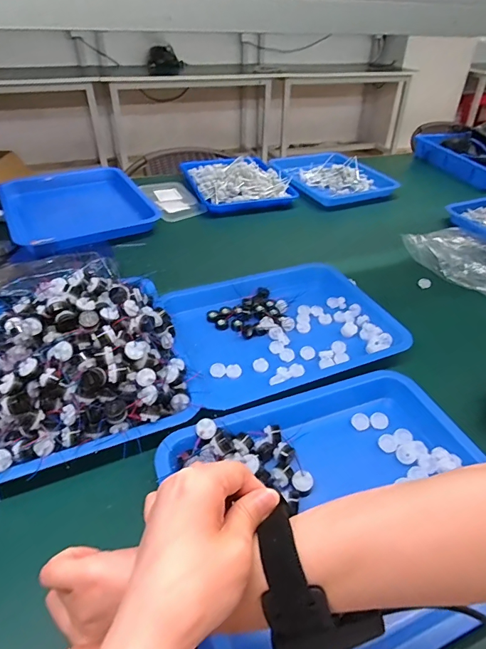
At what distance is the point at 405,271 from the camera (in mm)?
777

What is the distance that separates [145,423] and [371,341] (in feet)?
1.125

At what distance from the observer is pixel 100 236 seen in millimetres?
823

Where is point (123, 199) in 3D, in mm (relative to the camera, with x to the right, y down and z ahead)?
(-299, -314, 1031)

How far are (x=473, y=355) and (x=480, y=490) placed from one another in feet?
1.880

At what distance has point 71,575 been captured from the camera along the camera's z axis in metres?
0.254

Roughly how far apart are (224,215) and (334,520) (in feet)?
2.845

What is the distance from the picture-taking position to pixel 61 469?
41.6 cm

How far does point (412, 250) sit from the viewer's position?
81.2 centimetres

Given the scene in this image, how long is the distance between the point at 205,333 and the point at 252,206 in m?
0.491

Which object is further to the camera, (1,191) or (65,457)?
(1,191)

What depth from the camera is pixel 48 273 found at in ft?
2.296

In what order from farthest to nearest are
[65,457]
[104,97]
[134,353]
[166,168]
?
[104,97], [166,168], [134,353], [65,457]

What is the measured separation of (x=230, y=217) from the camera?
1021mm

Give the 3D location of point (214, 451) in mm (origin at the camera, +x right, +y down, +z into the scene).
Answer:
(-29, 129, 424)

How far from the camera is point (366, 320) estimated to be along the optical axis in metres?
0.639

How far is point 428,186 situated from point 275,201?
2.820 ft

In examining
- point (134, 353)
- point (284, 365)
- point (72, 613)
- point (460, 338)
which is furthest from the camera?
point (460, 338)

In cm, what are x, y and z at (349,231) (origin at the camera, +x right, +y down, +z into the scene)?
(28.9, -25.3, 109.7)

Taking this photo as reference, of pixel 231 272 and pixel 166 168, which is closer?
pixel 231 272

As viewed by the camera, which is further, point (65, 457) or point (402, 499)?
point (65, 457)

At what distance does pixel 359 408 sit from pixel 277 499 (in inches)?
11.44

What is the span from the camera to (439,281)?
75.8cm
